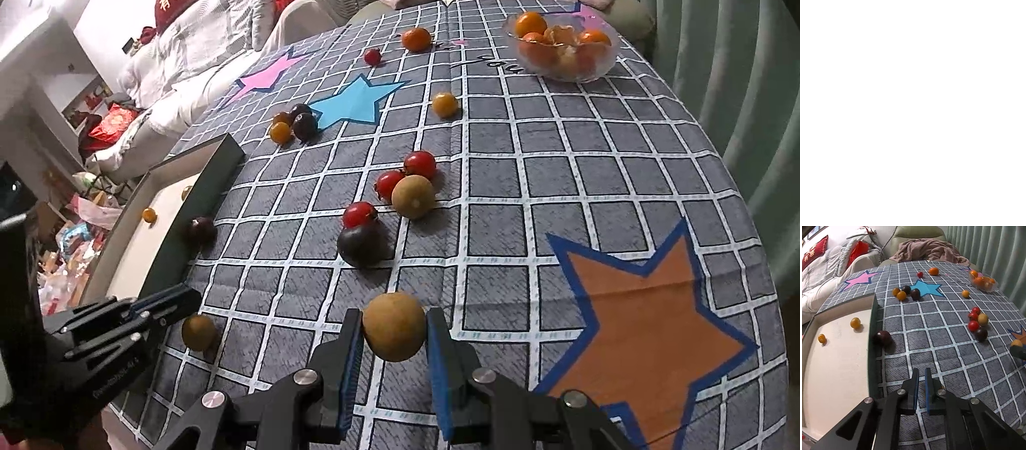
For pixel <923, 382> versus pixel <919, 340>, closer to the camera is pixel <923, 382>.
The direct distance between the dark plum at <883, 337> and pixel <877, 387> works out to 7 cm.
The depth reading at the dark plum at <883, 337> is 16 cm.
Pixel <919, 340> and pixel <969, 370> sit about 9 cm from each other.
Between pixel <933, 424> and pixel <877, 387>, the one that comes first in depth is pixel <933, 424>.
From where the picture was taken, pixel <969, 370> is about 14 cm away.
